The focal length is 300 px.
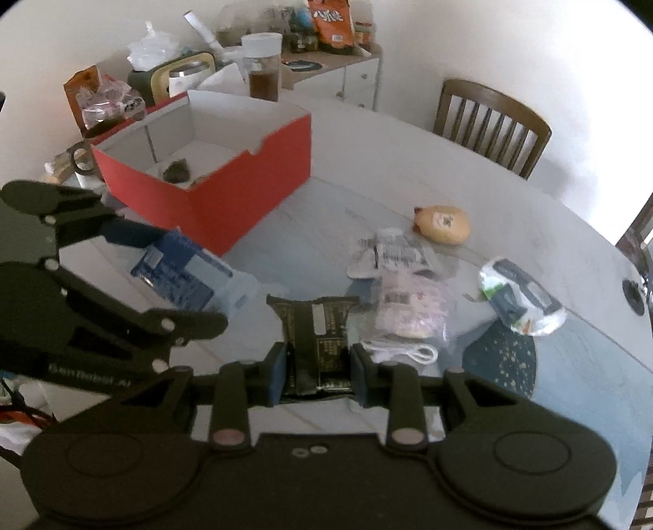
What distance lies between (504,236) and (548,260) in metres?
0.087

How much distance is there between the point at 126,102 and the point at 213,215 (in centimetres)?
41.5

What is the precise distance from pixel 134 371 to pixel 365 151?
503 mm

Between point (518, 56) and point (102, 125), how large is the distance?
1253 millimetres

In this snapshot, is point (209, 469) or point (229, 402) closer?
point (209, 469)

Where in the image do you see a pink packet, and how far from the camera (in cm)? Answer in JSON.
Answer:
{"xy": [408, 310], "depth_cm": 27.2}

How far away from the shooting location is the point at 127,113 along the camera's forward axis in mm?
463

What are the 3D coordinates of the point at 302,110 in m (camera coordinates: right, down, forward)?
(-0.022, -0.223, 0.361)

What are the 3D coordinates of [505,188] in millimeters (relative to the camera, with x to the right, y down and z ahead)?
(345, -165, 468)

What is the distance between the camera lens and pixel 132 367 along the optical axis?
9.2 centimetres

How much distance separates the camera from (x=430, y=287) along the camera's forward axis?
0.276 m

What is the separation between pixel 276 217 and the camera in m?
0.390

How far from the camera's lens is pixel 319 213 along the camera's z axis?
39.8 cm

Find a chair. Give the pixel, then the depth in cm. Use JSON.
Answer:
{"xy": [490, 122], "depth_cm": 93.2}

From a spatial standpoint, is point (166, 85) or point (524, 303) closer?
point (524, 303)

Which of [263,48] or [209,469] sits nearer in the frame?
[209,469]

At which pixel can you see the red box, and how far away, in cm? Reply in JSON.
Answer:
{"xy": [253, 192], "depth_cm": 34.2}

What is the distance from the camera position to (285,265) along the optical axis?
1.130 ft

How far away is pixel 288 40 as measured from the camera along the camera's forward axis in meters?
0.854

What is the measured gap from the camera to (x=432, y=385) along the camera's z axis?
85mm

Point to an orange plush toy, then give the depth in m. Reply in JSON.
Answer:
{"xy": [443, 224], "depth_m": 0.340}

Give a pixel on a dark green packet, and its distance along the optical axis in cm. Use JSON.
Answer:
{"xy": [316, 338], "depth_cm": 14.2}

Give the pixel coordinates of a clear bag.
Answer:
(518, 302)
